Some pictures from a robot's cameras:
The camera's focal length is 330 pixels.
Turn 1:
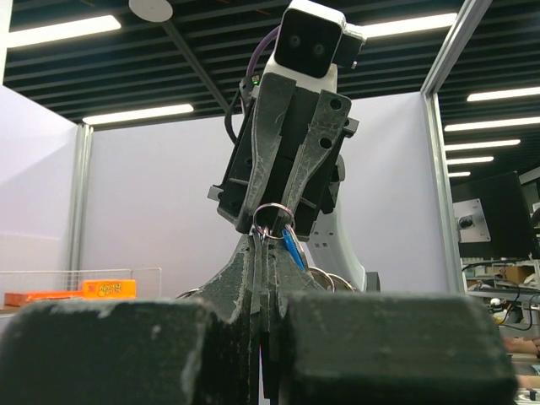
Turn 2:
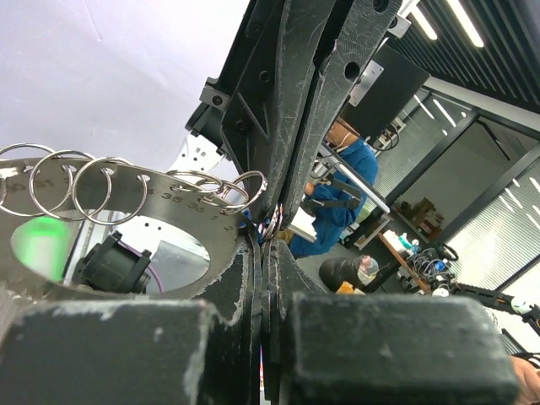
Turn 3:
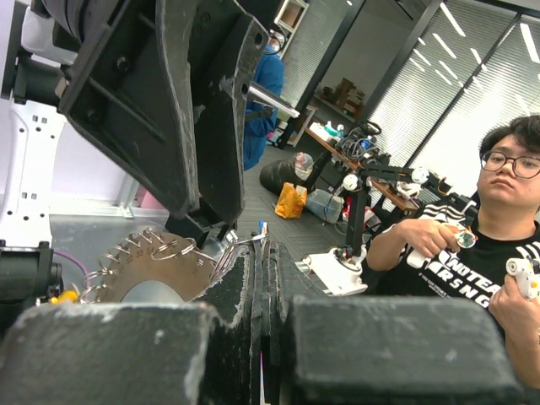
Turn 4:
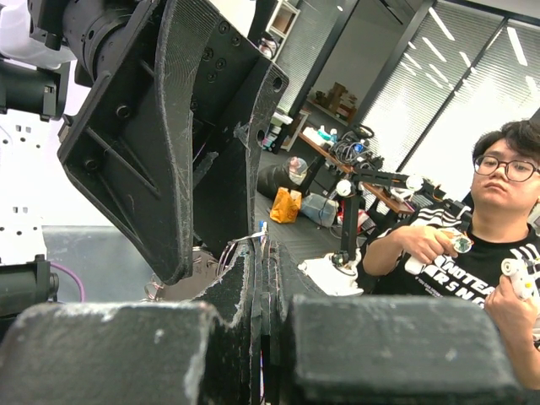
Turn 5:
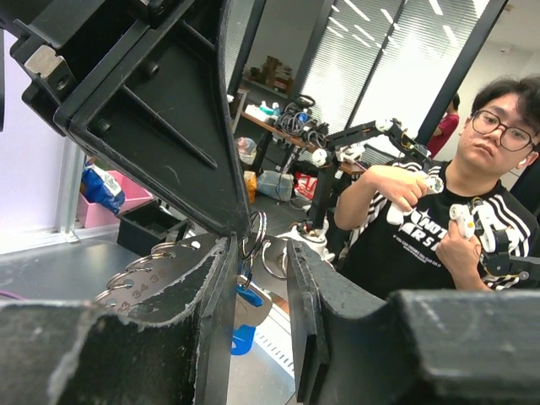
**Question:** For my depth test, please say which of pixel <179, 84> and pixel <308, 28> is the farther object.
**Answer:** pixel <308, 28>

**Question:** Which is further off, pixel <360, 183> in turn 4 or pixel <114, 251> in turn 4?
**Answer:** pixel <360, 183> in turn 4

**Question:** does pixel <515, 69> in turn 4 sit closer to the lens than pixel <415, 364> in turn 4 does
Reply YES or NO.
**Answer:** NO

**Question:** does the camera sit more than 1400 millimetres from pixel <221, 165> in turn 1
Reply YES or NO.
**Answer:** NO

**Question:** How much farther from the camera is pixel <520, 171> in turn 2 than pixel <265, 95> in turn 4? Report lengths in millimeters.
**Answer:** 3573 millimetres

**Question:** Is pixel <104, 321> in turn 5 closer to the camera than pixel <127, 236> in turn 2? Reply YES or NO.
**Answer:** YES

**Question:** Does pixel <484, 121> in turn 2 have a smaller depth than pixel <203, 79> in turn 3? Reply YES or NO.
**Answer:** NO

